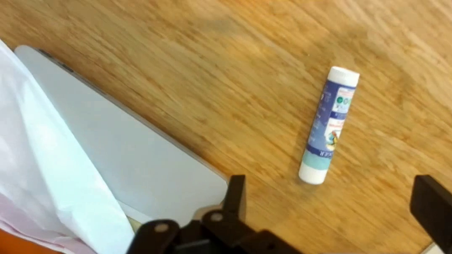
Q: In terms of width, is the small tube smaller than 0.01 metres?
A: no
Q: Which horizontal direction should the small tube be moved so that it is in the centre of the image, not off to one side?
A: left
